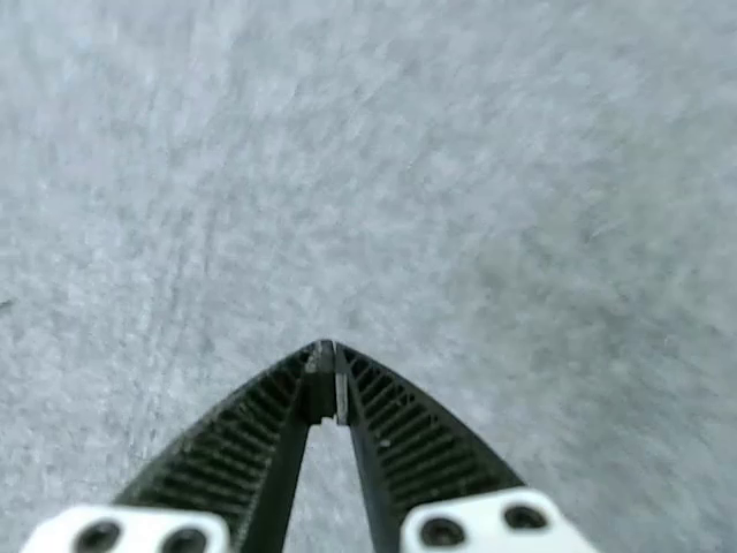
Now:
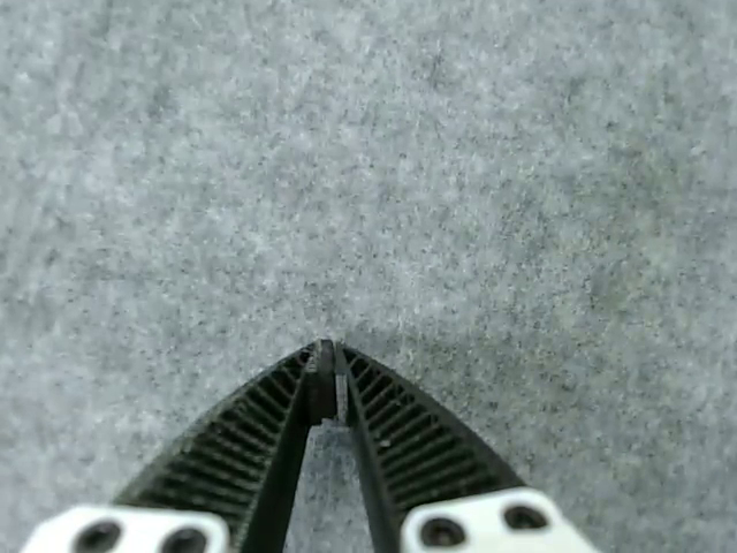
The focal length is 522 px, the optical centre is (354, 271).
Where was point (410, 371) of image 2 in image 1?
hidden
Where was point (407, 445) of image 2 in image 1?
on the gripper
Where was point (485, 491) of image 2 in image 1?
on the gripper
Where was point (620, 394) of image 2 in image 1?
hidden
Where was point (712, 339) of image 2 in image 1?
[533, 478]
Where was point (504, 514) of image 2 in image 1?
on the gripper
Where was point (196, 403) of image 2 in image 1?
hidden
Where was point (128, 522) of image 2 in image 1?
on the gripper
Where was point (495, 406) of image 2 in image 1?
hidden
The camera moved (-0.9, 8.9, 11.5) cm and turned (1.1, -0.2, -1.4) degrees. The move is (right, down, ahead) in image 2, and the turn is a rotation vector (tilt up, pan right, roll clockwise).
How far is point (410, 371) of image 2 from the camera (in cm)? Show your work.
Same point in image 1: hidden, so can't triangulate
Estimated depth ≈ 13.3 cm
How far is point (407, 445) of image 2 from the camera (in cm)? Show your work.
Same point in image 1: it moves with the camera, so can't triangulate
Estimated depth ≈ 8.8 cm
